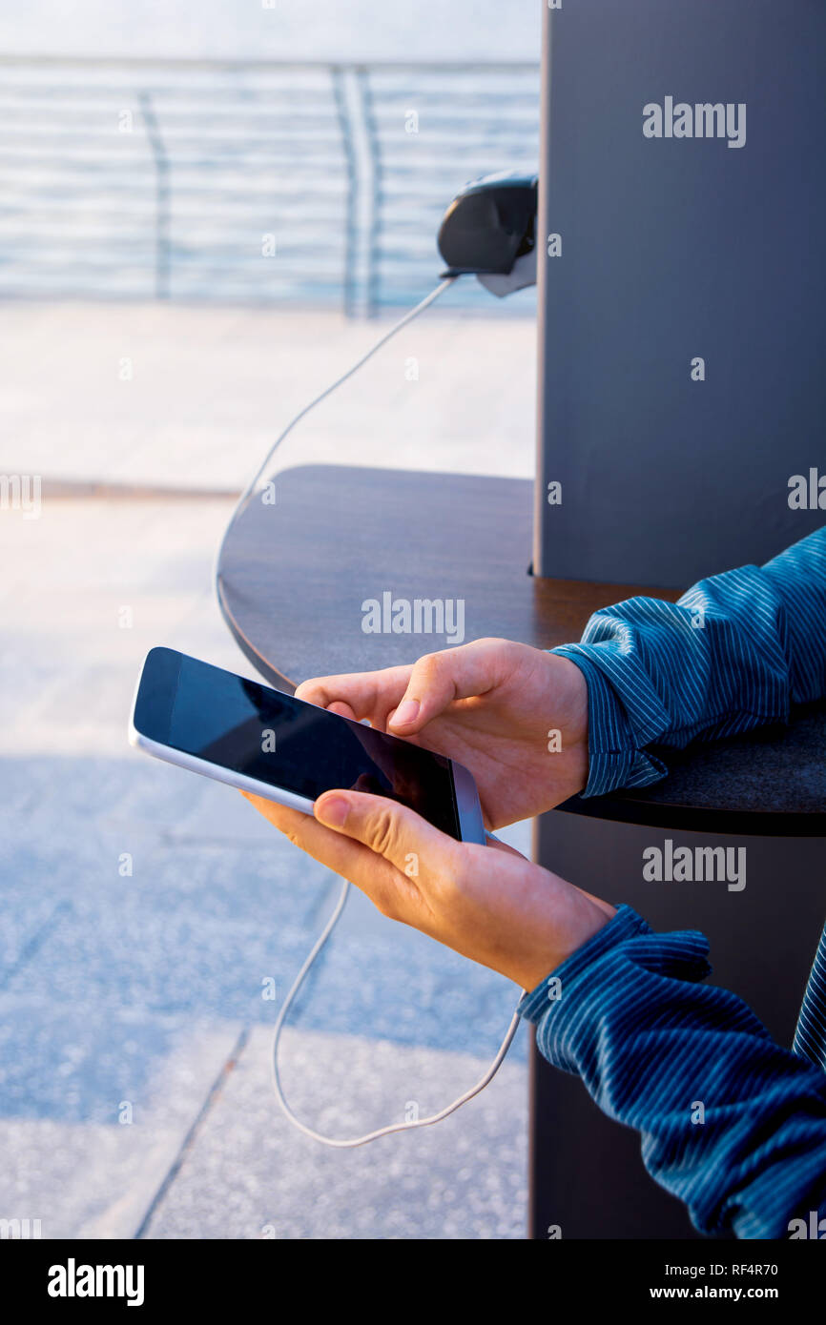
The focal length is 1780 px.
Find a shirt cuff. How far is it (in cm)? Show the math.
Position in the image: (605, 981)
Endpoints: (537, 1029), (696, 930)
Apparent size = √((696 - 537)² + (1029 - 930)²) = 187 px
Physical size ≈ 7.0 cm
Depth = focal length · physical size / apparent size = 1780 · 7.0 / 187 = 66.6 cm
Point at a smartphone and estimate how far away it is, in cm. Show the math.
Position in the image: (288, 744)
Endpoints: (136, 696), (479, 807)
Apparent size = √((479 - 136)² + (807 - 696)²) = 361 px
Physical size ≈ 15.1 cm
Depth = focal length · physical size / apparent size = 1780 · 15.1 / 361 = 74.5 cm
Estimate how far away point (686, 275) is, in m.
0.851
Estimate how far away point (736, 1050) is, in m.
0.647
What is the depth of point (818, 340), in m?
0.847
